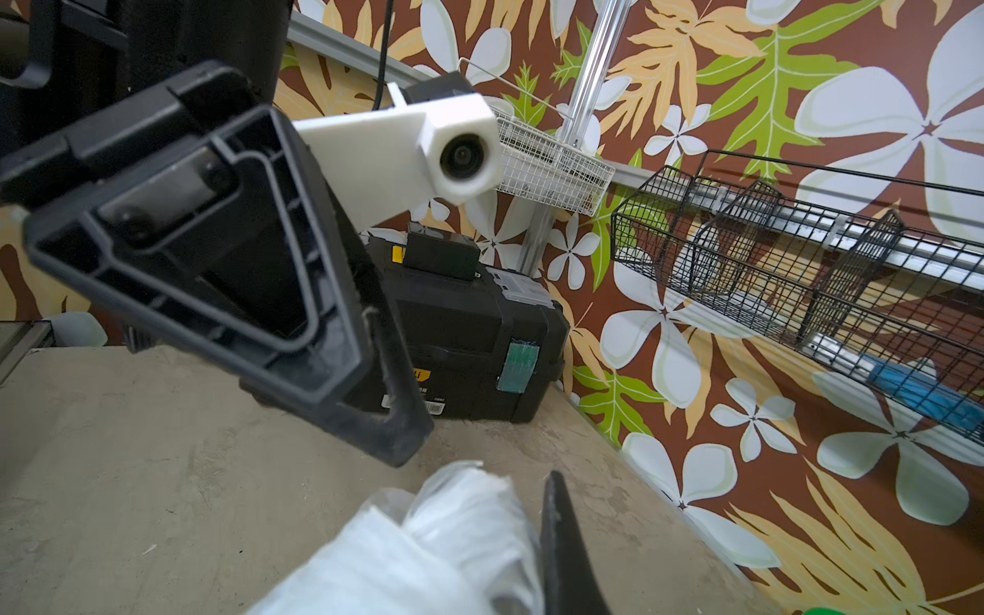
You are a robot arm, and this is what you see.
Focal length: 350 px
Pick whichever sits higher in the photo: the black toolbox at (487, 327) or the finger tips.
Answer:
The black toolbox at (487, 327).
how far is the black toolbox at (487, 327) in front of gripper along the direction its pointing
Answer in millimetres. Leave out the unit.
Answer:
332
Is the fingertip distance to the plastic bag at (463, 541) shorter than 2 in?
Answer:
Yes.
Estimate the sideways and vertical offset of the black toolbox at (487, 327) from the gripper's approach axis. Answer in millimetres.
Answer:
left by 7, then down by 138
